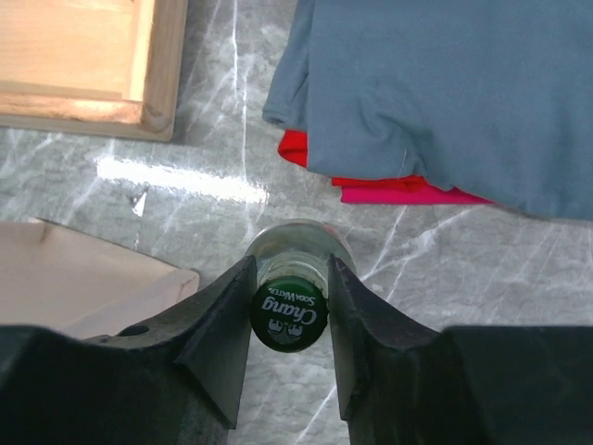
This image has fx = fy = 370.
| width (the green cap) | 2.6 centimeters |
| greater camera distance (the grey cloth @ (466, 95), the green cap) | the grey cloth |
